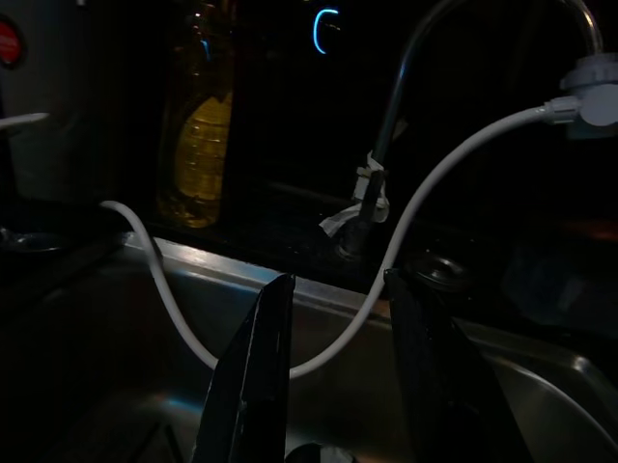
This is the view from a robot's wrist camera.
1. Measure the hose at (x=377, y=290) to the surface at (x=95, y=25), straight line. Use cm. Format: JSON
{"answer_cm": 38.2}
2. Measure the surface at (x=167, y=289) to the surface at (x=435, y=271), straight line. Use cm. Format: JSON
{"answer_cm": 30.3}
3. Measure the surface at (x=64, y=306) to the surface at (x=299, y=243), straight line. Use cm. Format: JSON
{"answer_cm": 24.7}
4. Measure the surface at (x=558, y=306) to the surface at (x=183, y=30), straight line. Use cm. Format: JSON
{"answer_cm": 48.8}
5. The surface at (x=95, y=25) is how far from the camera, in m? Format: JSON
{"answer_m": 0.376}
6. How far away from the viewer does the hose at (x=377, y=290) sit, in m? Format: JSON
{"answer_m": 0.397}
